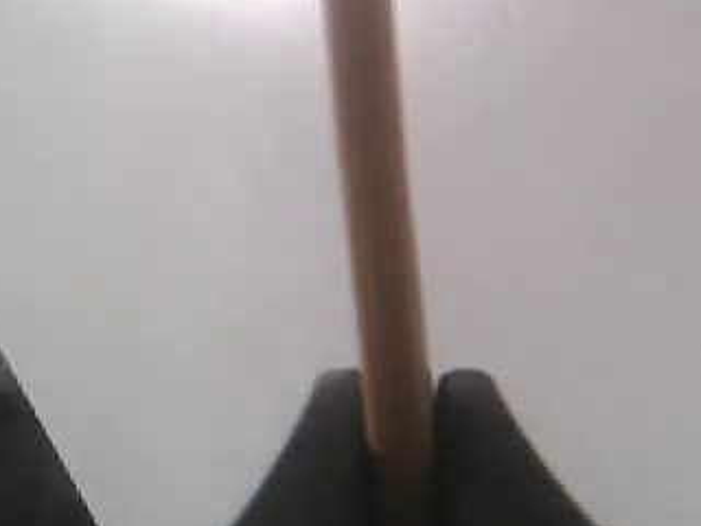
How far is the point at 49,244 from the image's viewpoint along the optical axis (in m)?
0.789

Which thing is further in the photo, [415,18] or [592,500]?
[415,18]

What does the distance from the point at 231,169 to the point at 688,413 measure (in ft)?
0.974

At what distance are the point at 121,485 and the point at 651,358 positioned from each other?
17.60 inches

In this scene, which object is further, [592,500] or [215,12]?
[215,12]

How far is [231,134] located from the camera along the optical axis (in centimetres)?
54.1

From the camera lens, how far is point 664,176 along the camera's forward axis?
0.310m

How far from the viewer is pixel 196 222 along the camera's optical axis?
58.1 cm

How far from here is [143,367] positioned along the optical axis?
65.1cm

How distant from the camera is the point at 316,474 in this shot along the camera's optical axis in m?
0.105

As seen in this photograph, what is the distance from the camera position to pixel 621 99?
32.4 centimetres

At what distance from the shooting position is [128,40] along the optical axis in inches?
25.51

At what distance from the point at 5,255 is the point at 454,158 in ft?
1.924

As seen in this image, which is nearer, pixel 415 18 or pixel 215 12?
pixel 415 18

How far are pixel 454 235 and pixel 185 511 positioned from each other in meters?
0.285

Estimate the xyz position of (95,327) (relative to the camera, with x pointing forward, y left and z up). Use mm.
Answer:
(718, 167, -42)

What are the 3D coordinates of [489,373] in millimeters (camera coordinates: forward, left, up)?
(378, -49, -39)

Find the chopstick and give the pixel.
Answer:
(358, 77)
